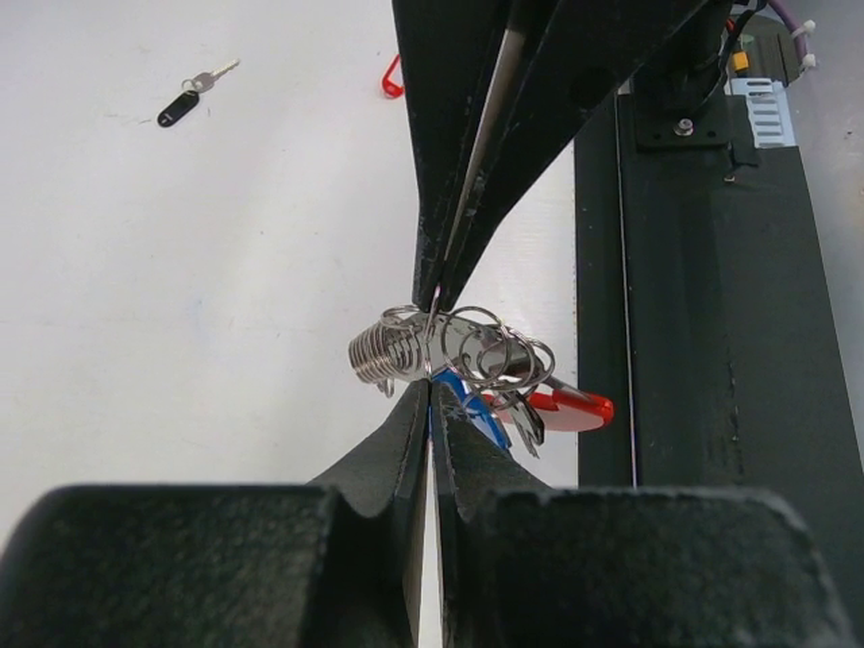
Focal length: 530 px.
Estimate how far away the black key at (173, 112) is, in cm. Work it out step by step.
Real span ≈ 4.9 cm
Endpoints: (160, 125), (197, 92)
Apparent span = √((197 - 160)² + (125 - 92)²) = 50 px
Distance = focal length × real span / apparent span = 530 × 4.9 / 50 = 51.9 cm
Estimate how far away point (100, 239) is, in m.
0.470
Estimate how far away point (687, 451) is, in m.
0.334
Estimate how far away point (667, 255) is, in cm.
38.6
